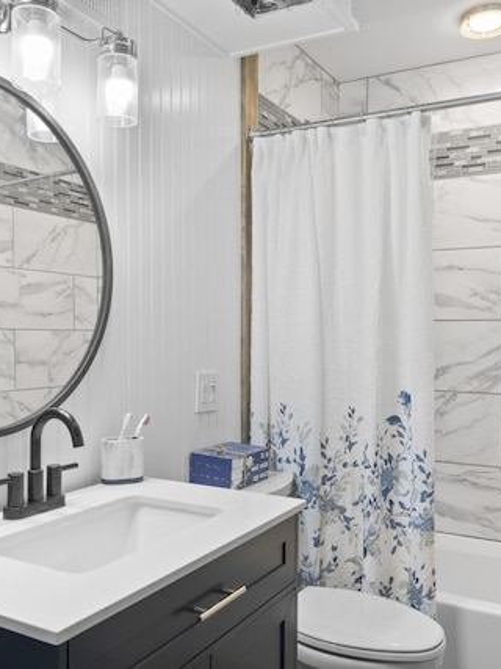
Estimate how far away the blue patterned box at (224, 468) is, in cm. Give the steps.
Endpoints: (188, 464), (270, 466)
True size ≈ 25.1 cm
Size in the image = √((270 − 188)² + (466 − 464)²) = 82 px
Focal length ≈ 640 px
Depth = focal length × true size ÷ size in the image = 640 × 25.1 ÷ 82 = 195.9 cm
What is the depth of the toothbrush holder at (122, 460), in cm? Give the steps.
Endpoints: (122, 437), (122, 483)
True size ≈ 11.6 cm
Size in the image = 483 − 437 = 46 px
Depth = focal length × true size ÷ size in the image = 640 × 11.6 ÷ 46 = 161.4 cm
